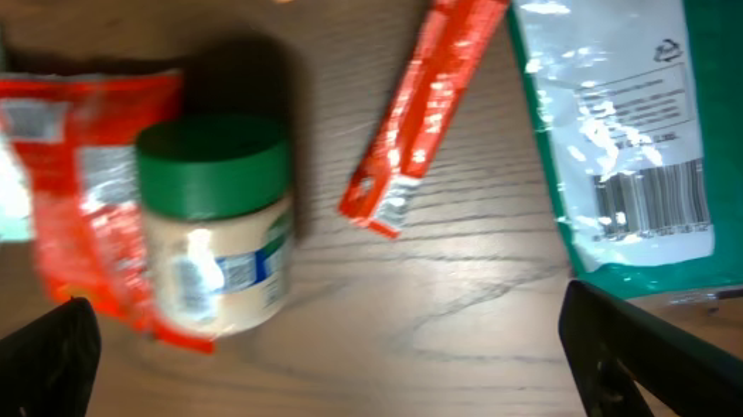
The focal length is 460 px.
What move in the plane at right angles to the fingers makes the tool tip face the green-lidded jar at <214, 157> head-on? In cm, please. Just the number. Use signs: + is right and down.
=> -4.0, +0.0
To center the gripper on the red snack bag at <72, 119>, go left or right?
=> left
Would the gripper still be short of the barcode at <651, 200> after advancing 5cm in the direction it points? (yes/no)
=> Yes.
